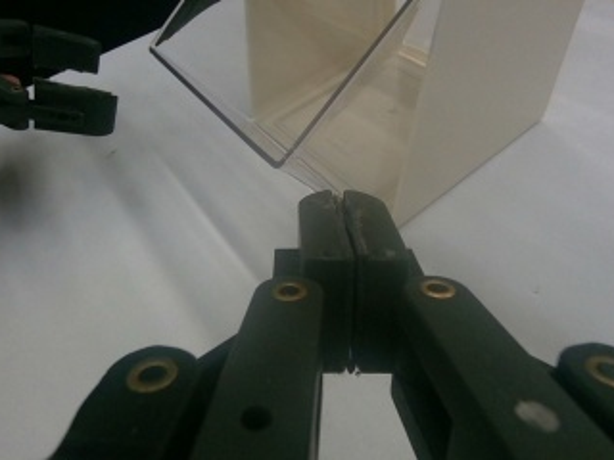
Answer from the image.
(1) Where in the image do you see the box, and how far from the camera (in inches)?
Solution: 438,87, 6 inches
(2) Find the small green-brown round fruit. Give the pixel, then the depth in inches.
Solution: no small green-brown round fruit in view
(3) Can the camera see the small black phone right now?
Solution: no
